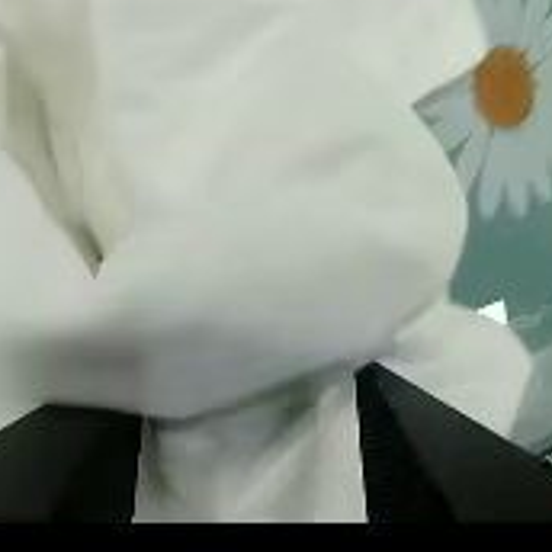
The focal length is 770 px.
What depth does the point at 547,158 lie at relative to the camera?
361mm

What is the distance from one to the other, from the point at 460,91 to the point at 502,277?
87 millimetres

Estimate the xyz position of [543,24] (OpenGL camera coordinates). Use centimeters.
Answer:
(12.1, 11.4, -35.0)

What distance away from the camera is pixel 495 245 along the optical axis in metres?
0.35

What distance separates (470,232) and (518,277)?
0.04 m

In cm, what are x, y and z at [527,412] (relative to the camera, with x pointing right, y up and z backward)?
(12.2, -6.6, -37.7)

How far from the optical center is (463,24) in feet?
1.06

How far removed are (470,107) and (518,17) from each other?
0.160 feet

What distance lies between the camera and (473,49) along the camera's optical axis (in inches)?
12.95

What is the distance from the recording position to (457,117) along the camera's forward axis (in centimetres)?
32.9

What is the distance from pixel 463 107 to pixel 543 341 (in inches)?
4.85

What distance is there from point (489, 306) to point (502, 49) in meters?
0.11

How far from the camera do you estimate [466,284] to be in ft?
1.12

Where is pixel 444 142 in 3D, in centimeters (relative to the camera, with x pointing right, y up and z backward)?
(7.1, 5.6, -32.7)

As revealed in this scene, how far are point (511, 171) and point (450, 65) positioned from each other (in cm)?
5.9

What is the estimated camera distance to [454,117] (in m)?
0.33

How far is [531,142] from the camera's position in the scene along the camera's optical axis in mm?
354

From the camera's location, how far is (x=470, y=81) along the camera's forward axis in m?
0.33
